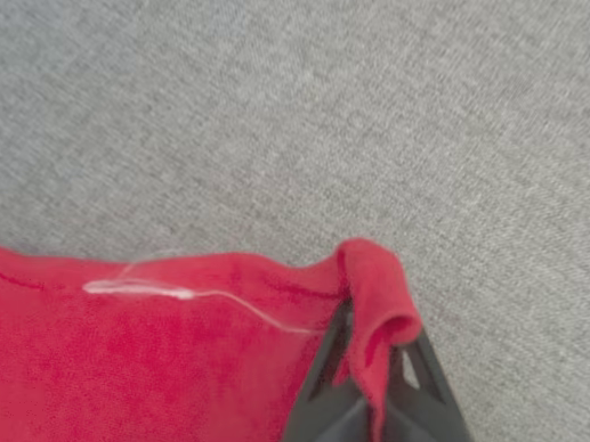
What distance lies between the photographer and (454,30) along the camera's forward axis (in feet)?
0.507

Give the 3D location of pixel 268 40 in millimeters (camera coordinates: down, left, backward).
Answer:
(-49, 7, -156)

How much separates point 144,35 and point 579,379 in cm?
14.6

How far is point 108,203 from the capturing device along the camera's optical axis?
0.494ft

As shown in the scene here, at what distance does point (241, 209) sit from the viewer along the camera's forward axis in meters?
0.147

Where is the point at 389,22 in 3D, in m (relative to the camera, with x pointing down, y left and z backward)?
(-0.055, -0.026, -0.156)

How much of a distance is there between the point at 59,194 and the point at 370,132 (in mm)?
82

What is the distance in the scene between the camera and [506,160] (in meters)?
0.145

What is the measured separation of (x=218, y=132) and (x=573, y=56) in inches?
3.92

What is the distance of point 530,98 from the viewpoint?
149mm

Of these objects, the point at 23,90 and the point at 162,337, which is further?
the point at 23,90

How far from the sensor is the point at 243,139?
0.495ft

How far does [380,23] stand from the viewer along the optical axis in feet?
0.511

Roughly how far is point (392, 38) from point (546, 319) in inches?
3.38

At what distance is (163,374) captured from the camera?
13.5 cm

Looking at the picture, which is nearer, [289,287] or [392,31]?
[289,287]

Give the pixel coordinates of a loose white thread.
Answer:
[171, 289]
